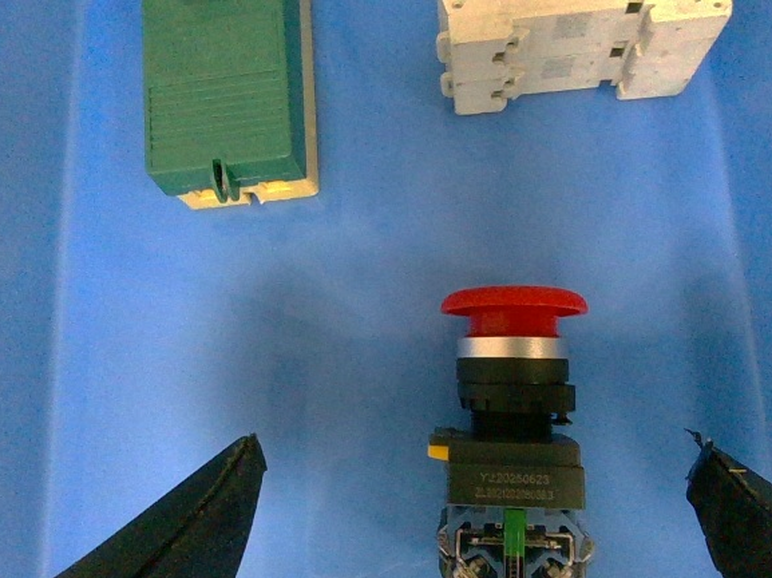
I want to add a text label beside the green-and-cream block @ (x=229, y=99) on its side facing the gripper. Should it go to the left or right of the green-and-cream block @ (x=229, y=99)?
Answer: Right.
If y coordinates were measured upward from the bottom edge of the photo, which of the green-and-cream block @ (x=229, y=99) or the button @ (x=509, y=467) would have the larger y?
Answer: The green-and-cream block.
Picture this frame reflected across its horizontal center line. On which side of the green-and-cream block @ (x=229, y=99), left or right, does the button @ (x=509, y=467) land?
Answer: Right.
